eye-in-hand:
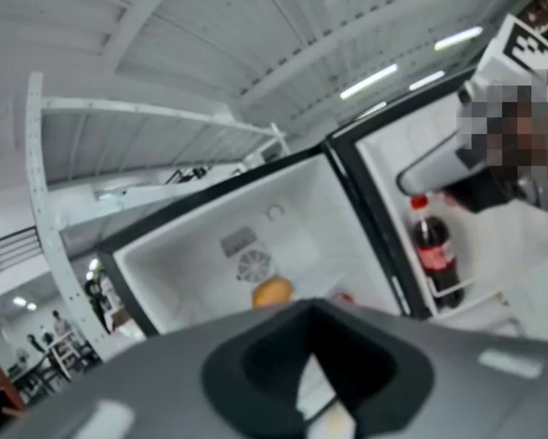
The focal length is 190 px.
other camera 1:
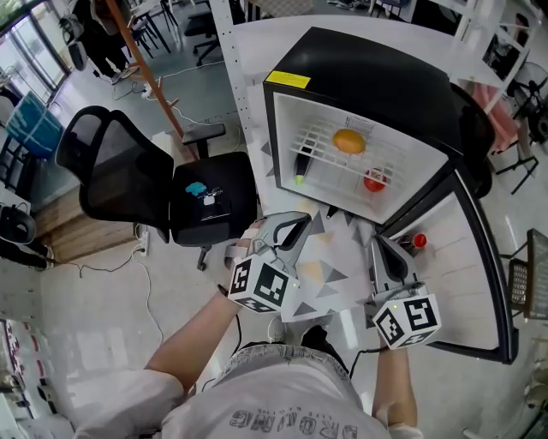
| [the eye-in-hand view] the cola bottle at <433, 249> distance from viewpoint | 0.24 meters. |
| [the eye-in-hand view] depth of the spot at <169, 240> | 0.31 meters. |
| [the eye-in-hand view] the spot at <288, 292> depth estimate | 0.38 meters. |
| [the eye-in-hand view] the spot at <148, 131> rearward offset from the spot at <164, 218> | 0.64 meters. |
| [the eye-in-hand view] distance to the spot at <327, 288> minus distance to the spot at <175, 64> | -1.12 meters. |
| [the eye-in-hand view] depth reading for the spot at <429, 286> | 0.27 meters. |
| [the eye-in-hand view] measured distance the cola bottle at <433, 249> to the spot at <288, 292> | 0.28 meters. |
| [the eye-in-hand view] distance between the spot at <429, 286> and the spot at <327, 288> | 0.19 meters. |
